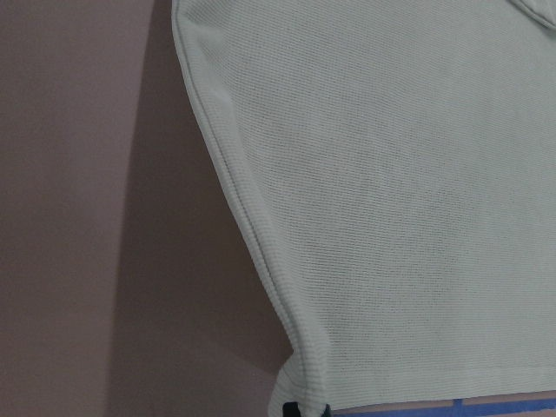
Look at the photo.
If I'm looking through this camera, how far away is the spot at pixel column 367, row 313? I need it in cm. Around 25.7 centimetres.
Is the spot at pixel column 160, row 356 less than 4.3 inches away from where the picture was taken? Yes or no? no
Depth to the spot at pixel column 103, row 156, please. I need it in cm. Looks like 21.6 centimetres.
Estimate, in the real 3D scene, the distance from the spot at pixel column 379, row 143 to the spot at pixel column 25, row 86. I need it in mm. The distance is about 210 millimetres.
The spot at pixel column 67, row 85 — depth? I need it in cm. Close to 20.9 centimetres.
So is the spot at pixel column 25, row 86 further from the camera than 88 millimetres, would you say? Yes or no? yes
